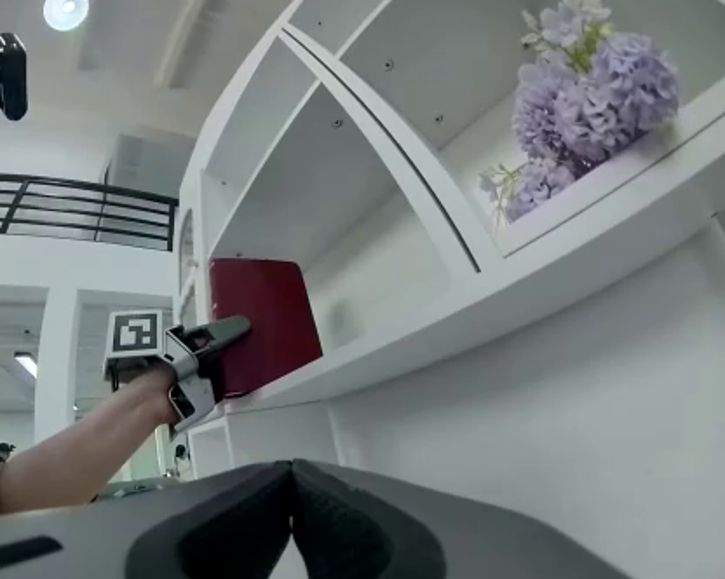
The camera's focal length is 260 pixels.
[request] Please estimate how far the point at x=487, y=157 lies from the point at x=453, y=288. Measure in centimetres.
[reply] 34.1 cm
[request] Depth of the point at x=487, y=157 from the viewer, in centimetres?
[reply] 40.1 cm
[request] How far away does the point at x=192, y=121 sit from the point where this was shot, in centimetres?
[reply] 267.5 cm
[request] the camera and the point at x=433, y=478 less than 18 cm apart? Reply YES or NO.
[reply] NO
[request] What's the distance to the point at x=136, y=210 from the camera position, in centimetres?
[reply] 190.0 cm
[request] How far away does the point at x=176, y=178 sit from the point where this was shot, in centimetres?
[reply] 299.8 cm
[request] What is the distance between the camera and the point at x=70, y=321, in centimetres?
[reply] 100.0 cm
